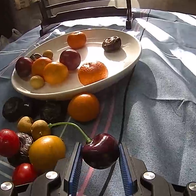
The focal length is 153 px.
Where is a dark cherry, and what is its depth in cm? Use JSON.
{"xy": [100, 151], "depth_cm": 10.8}
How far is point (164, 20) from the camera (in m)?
0.477
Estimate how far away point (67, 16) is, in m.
0.516
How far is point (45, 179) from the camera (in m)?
0.074
